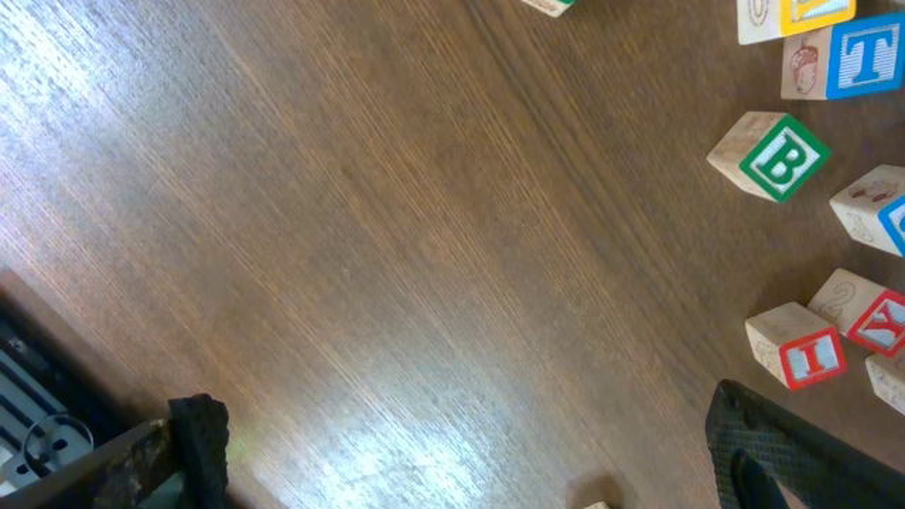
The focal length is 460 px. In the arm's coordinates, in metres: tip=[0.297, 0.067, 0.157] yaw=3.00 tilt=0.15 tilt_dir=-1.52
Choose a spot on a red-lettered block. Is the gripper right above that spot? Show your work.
Red-lettered block: pixel (859, 304)
Going straight down, the gripper lands at: (461, 225)
Offset right in the image ≈ 0.209 m
Offset up in the image ≈ -0.032 m
Image right, in the arm's axes = (cos(yaw), sin(yaw)) = (cos(3.00), sin(3.00)) = (-0.990, 0.141)
Image up, in the arm's axes = (-sin(yaw), cos(yaw)) = (-0.141, -0.990)
Move = offset right × image right + offset up × image up = 0.209 × (-0.990, 0.141) + (-0.032) × (-0.141, -0.990) = (-0.202, 0.061) m
Target = tip + move = (0.297, 0.067) + (-0.202, 0.061) = (0.095, 0.128) m
Length of the move = √((-0.202)² + 0.061²) = 0.211 m
Lined up (within 0.02 m)? 0.211 ≥ 0.02, so no
